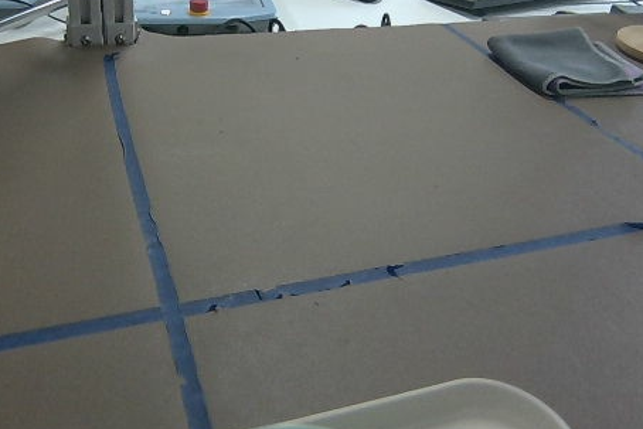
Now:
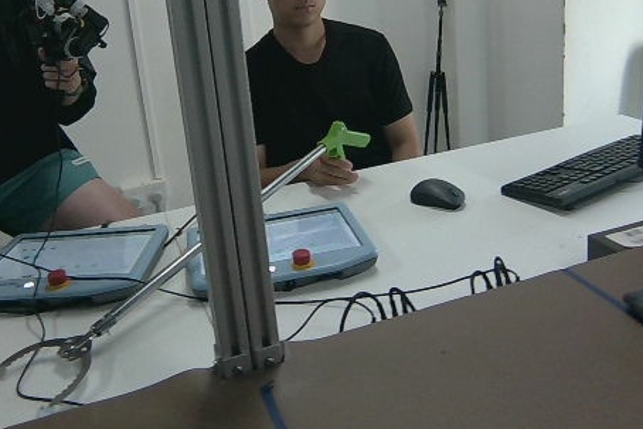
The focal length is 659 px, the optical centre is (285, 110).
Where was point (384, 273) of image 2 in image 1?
hidden
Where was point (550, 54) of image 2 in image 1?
out of view
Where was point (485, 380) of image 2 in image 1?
[327, 78]
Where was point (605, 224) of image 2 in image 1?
hidden
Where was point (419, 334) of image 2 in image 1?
[280, 45]
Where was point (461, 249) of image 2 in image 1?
hidden
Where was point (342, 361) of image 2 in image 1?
[194, 52]
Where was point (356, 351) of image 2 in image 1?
[212, 48]
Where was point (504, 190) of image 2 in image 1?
out of view
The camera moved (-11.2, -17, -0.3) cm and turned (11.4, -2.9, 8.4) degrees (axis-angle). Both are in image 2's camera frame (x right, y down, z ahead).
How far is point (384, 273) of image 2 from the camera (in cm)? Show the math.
Same point in image 1: hidden, so can't triangulate
Depth by eye ≈ 103.9 cm
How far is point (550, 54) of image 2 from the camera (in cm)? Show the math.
Same point in image 1: out of view, so can't triangulate
Depth by eye ≈ 240.9 cm
